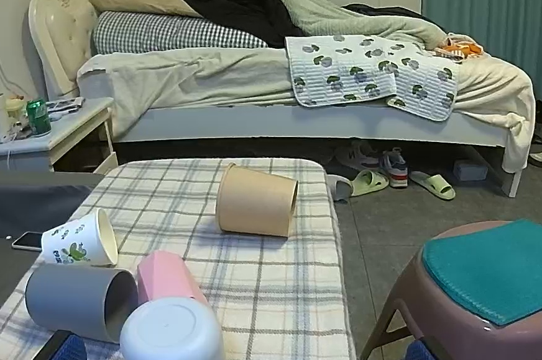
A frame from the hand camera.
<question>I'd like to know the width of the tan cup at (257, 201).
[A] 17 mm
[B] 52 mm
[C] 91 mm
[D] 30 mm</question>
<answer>C</answer>
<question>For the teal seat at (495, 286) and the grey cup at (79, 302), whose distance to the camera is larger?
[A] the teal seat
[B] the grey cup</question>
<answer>A</answer>
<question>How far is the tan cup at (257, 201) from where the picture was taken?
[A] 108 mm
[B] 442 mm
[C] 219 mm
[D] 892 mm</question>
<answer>B</answer>
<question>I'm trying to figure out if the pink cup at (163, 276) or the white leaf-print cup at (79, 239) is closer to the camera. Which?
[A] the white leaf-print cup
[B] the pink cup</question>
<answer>B</answer>
